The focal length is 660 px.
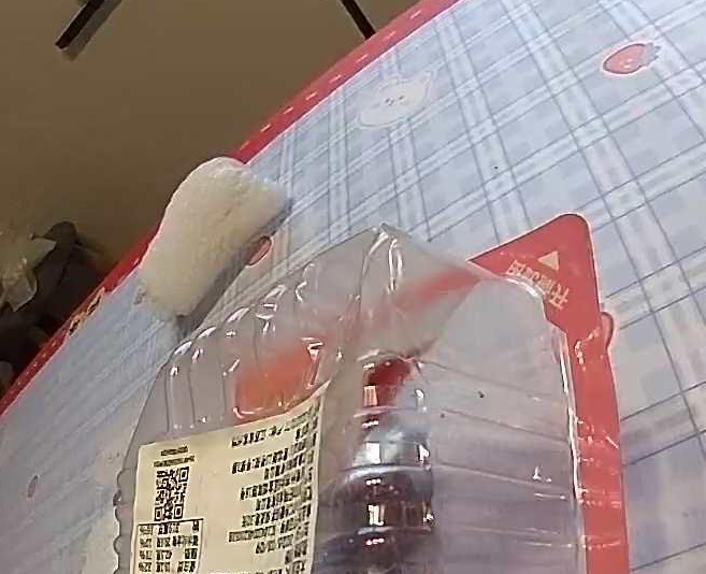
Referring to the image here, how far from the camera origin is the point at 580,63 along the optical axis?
323mm

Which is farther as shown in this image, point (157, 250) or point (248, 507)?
point (157, 250)

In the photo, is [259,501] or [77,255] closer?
[259,501]

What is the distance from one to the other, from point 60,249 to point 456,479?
1.347 m

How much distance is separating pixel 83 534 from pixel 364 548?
0.434 metres

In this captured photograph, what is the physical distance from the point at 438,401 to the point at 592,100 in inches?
9.72

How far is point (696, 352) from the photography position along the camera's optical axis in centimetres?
19.7

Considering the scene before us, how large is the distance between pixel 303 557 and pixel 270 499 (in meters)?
0.016

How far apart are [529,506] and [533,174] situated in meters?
0.224

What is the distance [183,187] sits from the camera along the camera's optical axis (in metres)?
0.461

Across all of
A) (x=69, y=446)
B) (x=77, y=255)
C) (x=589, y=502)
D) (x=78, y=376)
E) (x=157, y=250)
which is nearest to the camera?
(x=589, y=502)

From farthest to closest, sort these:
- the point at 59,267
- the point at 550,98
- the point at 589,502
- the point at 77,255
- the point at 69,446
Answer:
the point at 77,255 > the point at 59,267 > the point at 69,446 > the point at 550,98 > the point at 589,502

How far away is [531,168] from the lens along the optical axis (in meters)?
0.304

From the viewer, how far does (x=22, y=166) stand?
4.400 feet

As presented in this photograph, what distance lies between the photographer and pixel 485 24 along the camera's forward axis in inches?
16.32

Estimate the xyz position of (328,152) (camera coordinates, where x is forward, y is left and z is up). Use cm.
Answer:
(46.4, 1.8, 9.6)

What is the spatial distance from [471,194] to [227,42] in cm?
109.4

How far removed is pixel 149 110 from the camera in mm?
1328

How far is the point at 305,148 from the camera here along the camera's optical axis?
1.625 ft

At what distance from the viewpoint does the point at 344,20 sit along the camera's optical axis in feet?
4.197

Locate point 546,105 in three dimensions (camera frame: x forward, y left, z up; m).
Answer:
(0.323, -0.096, 0.097)

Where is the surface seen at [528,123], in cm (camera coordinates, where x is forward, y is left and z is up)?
(32.5, -8.7, 8.7)

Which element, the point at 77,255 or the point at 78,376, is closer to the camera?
the point at 78,376
